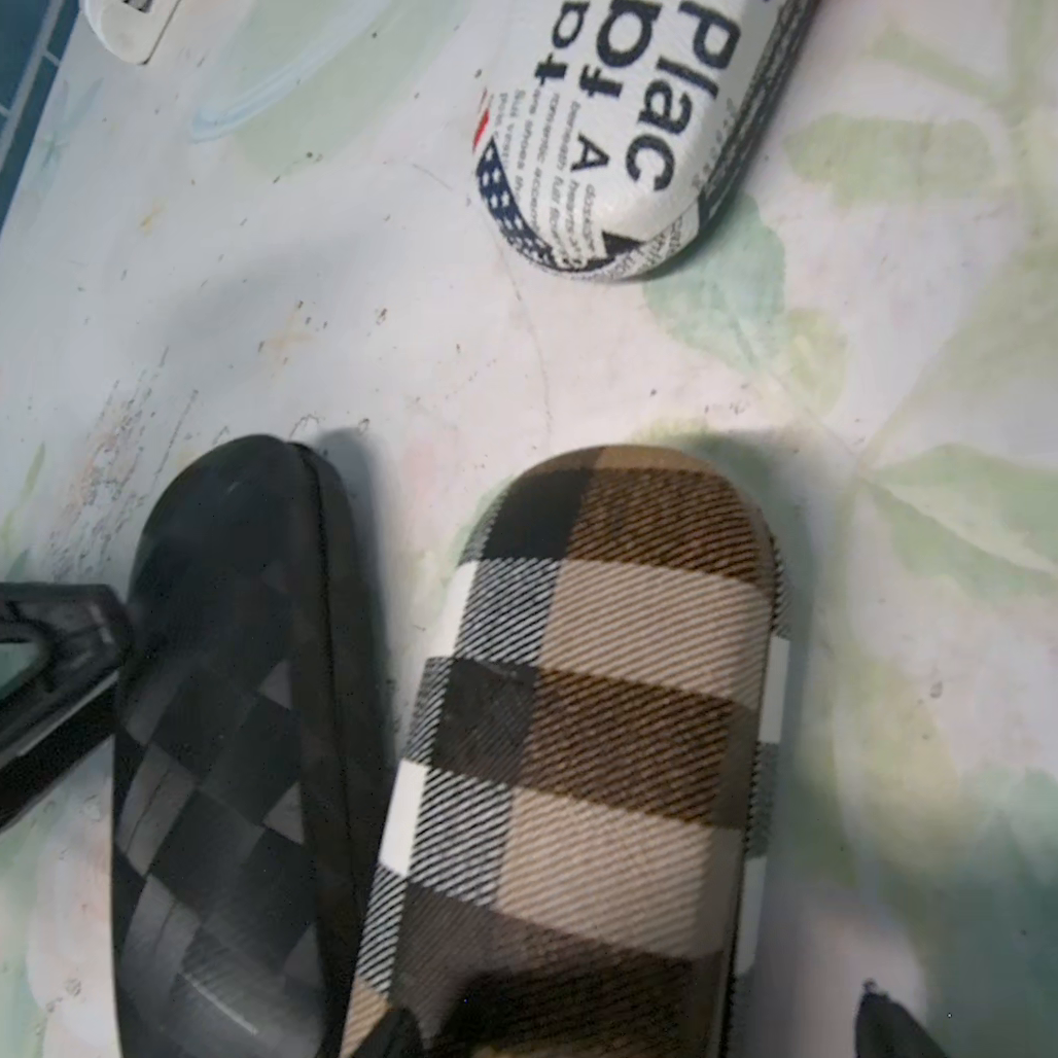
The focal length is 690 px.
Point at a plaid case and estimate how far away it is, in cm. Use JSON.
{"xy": [585, 769], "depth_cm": 10.3}
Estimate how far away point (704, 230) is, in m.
0.160
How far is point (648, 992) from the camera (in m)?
0.095
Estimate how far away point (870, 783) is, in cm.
11.4
